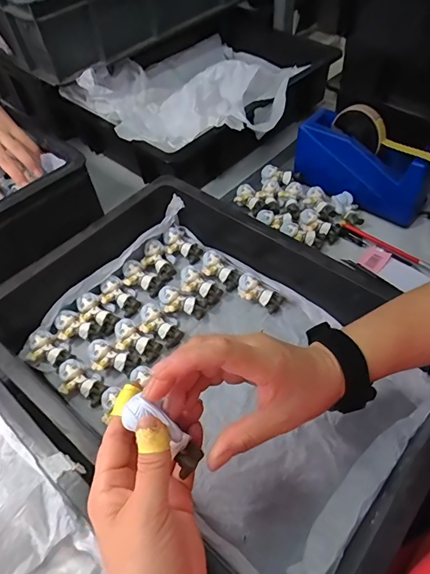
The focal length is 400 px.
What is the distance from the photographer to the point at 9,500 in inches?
12.96

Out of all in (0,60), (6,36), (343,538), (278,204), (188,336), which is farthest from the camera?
(0,60)

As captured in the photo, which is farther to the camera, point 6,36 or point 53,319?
point 6,36

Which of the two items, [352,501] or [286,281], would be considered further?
[286,281]

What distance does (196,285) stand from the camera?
52.9cm

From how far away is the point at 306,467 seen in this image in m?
0.387

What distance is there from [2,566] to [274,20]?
3.150 feet

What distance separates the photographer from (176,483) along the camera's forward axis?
0.890 ft

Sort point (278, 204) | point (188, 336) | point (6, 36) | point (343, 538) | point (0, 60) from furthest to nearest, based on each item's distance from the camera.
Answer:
point (0, 60)
point (6, 36)
point (278, 204)
point (188, 336)
point (343, 538)

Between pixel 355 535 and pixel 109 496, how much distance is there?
8.67 inches

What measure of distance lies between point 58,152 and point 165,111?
0.775 feet

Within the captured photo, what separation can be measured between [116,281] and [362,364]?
346 mm

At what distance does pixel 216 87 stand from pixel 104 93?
18.7 centimetres

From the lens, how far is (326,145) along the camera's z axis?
0.588 metres

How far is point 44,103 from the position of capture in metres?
0.774

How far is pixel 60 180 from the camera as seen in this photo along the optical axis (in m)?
0.542

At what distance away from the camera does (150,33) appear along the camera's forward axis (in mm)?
745

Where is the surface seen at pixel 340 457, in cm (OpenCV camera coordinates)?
(12.7, 17.3, 39.1)

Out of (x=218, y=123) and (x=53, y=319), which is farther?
(x=218, y=123)

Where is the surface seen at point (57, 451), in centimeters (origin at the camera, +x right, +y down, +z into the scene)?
(-13.1, 13.8, 33.5)

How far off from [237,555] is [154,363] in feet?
0.732

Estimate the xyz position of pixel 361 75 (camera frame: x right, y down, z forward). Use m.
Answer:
(0.219, -0.314, 0.602)

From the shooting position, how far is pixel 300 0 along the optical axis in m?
0.838
